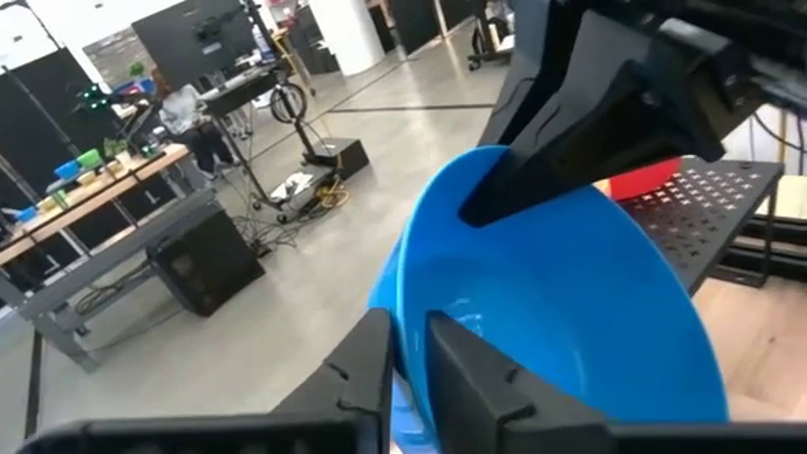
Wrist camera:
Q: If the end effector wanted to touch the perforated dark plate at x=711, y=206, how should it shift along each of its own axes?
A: Right 271mm, down 35mm and forward 261mm.
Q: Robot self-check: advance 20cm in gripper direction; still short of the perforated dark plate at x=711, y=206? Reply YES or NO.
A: YES.
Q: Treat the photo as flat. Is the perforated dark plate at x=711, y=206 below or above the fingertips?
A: Above.
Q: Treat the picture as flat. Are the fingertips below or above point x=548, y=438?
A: Above.
